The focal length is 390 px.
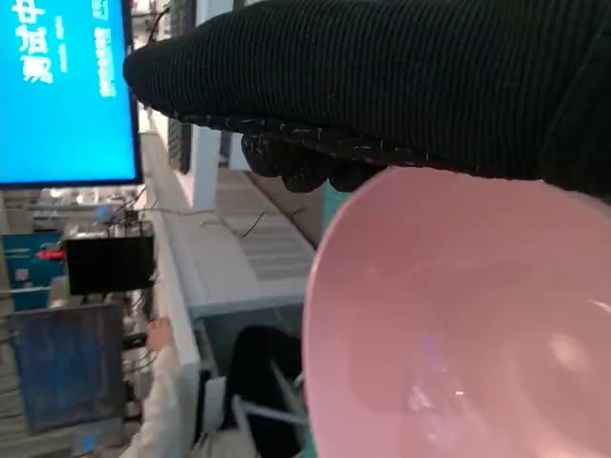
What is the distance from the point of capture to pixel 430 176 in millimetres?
140

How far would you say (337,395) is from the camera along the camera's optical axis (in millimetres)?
179

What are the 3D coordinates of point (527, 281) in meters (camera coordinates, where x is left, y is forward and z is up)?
(-0.085, 0.146, -0.021)

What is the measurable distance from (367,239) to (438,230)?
30 millimetres

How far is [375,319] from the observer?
18.4cm

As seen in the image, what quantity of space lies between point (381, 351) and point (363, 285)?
1.31 inches

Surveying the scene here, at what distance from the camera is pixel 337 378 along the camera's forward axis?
0.181m

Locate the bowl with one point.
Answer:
(458, 325)

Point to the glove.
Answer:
(382, 86)

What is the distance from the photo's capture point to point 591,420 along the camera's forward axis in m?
0.136

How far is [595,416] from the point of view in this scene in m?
0.135

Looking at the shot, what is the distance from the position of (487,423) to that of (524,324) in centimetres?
4.8

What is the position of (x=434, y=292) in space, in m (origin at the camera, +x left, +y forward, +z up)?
(-0.061, 0.179, -0.030)

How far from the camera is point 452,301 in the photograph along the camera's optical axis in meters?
0.178

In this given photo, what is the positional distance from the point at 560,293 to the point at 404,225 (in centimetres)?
6.1

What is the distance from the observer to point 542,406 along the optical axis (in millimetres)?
151

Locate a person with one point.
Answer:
(173, 383)
